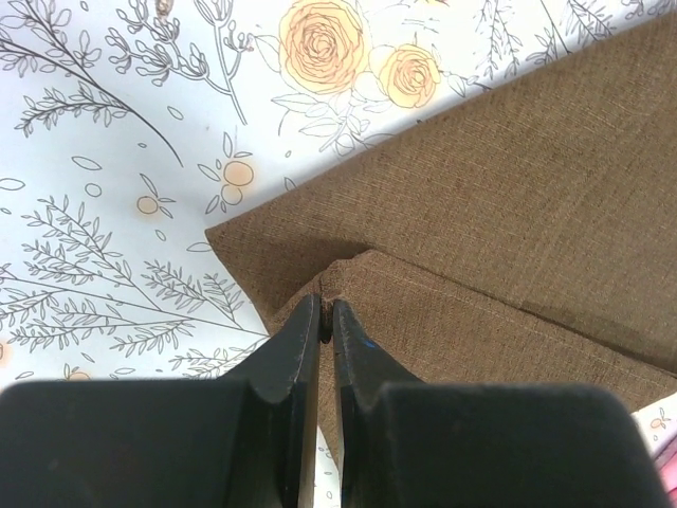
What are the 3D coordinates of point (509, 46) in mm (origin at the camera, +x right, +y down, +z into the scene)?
(82, -97, 187)

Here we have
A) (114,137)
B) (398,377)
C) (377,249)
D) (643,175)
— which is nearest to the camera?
(398,377)

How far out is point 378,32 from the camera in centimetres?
17.6

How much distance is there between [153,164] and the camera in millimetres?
177

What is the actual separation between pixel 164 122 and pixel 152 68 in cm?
2.1

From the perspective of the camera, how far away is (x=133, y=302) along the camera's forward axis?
7.71 inches

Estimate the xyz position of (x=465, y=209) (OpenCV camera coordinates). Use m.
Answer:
(0.066, -0.024, 0.201)

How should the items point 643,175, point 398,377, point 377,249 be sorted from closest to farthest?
point 398,377
point 377,249
point 643,175

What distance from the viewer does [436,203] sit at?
195 millimetres

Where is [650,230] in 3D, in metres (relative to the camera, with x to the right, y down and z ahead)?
(0.182, -0.016, 0.233)

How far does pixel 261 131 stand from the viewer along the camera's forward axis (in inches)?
7.12

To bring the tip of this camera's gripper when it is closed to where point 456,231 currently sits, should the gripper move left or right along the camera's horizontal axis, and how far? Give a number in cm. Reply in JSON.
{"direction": "right", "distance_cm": 6.4}

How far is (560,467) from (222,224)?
0.168 m

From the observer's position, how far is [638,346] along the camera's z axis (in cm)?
26.2

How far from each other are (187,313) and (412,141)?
133 millimetres

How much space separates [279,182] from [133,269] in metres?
0.079

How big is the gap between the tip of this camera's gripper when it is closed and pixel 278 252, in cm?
5.0

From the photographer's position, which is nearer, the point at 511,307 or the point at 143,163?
the point at 143,163

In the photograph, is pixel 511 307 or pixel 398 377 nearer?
pixel 398 377

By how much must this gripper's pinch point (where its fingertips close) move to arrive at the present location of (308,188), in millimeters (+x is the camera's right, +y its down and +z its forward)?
(-8, -48, 32)

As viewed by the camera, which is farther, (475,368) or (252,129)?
(475,368)

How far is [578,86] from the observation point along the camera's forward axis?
7.15 inches

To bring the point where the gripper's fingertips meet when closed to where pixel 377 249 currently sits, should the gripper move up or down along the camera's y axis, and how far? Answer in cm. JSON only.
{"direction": "up", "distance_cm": 2.2}

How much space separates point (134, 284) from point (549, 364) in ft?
0.767

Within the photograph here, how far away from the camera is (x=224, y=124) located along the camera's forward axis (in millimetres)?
177

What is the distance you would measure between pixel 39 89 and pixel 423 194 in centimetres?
16.4

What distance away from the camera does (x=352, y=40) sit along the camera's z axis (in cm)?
17.5
